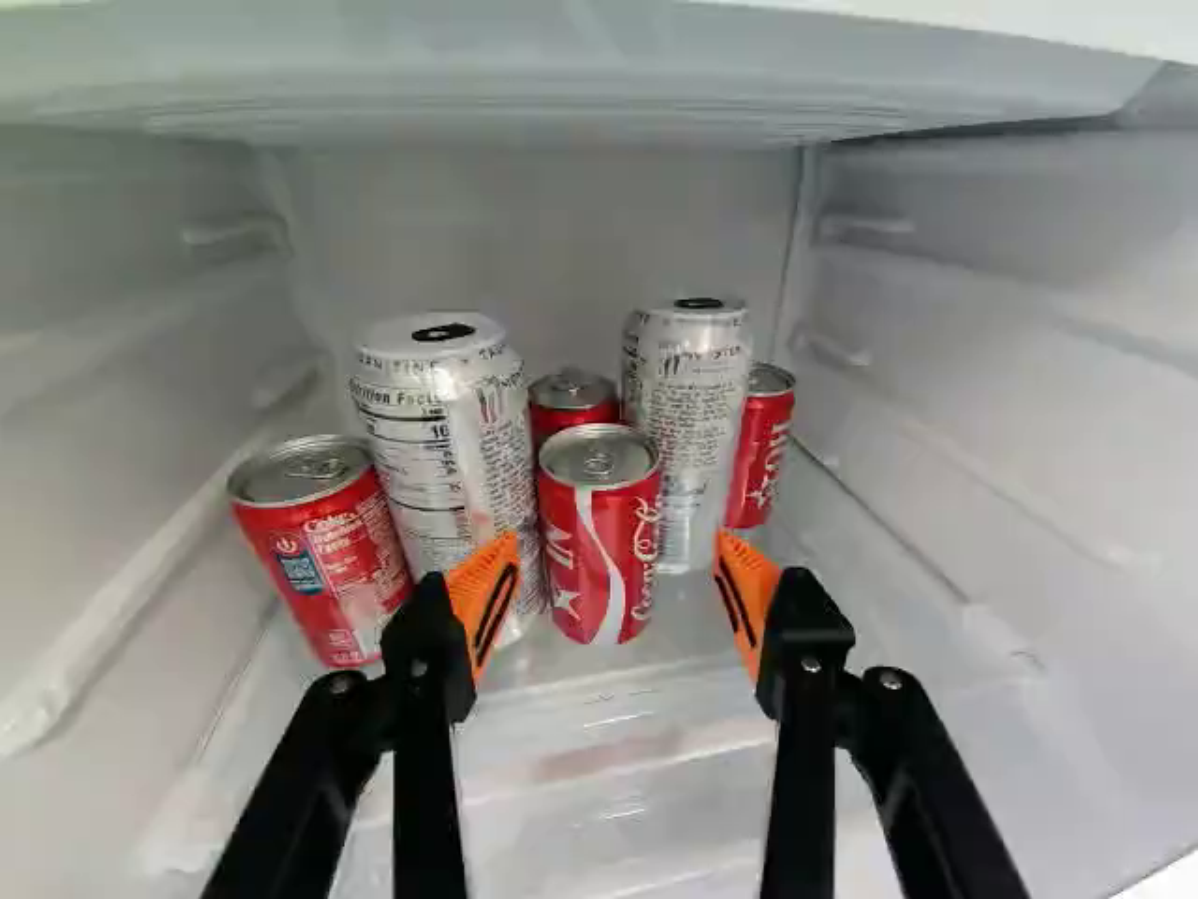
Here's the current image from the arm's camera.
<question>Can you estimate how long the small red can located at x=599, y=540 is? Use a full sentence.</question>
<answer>The true length of the small red can located at x=599, y=540, not its pixel size, is 11 cm.</answer>
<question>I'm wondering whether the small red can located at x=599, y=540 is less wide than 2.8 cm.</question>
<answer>no</answer>
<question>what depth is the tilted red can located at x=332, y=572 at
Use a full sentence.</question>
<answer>The distance from the camera to the tilted red can located at x=332, y=572 comes out to 19 cm.</answer>
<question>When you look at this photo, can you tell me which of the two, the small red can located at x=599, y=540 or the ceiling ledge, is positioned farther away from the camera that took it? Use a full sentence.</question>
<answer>Seen from the camera, of the small red can located at x=599, y=540 and the ceiling ledge the further one is the small red can.</answer>
